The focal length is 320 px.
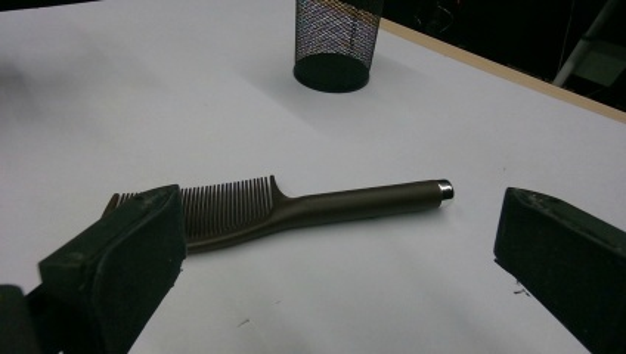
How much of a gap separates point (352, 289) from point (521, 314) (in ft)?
0.293

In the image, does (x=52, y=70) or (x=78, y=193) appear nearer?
(x=78, y=193)

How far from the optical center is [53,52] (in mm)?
347

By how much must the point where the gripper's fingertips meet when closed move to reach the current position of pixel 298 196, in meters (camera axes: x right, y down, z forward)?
(-0.017, 0.004, 0.087)

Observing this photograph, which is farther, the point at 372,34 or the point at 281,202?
the point at 372,34

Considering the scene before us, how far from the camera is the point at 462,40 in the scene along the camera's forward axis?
1.813 m

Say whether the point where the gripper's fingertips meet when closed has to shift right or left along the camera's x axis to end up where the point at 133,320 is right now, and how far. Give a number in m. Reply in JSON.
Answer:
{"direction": "left", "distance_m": 0.044}

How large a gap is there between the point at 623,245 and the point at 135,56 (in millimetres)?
415

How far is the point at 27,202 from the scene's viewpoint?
0.200 meters

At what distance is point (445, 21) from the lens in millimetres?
1780

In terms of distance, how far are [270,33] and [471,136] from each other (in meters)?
0.287

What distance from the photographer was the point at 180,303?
160mm

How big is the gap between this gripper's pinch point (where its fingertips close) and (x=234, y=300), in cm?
8.9

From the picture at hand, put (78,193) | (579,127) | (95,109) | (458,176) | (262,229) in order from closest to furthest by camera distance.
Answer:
(262,229) < (78,193) < (458,176) < (95,109) < (579,127)

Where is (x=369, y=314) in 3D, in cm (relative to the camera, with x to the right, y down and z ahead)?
(2.9, 7.0, 16.2)

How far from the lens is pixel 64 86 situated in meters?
0.298

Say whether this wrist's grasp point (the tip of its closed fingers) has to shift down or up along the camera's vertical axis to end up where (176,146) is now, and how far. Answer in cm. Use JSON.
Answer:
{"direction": "up", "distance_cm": 3.2}

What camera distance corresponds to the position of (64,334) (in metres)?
0.053

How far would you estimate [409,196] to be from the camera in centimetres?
19.7

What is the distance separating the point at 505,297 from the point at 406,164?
11.1cm

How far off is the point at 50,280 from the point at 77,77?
341 millimetres

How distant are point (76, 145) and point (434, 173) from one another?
0.895 ft

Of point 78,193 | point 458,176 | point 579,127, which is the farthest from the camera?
point 579,127

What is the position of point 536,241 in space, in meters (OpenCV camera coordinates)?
(0.054, 0.015, 0.076)

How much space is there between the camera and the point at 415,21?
1680mm

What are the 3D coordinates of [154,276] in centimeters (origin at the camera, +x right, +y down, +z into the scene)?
(-3.4, 2.2, 7.0)
